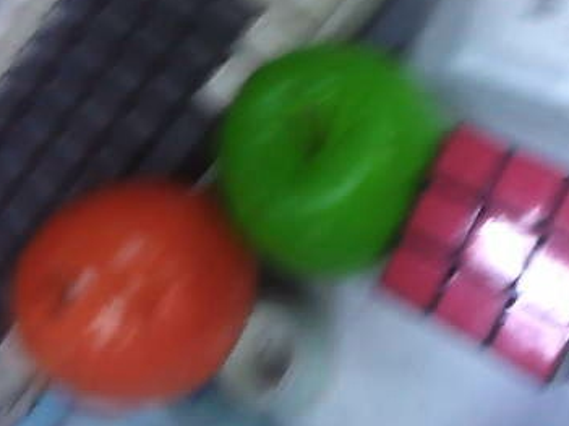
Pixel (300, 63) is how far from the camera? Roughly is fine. 23 cm
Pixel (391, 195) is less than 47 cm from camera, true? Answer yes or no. yes
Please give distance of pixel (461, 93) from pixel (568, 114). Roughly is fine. 4 cm
